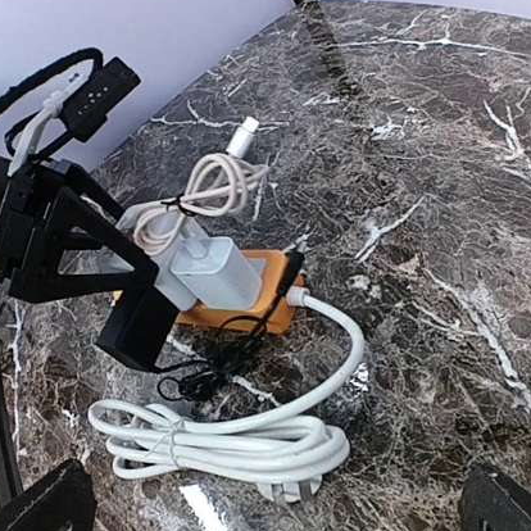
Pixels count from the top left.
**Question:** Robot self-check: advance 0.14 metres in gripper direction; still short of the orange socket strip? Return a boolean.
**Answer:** true

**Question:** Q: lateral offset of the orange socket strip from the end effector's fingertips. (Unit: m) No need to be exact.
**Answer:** 0.05 metres to the left

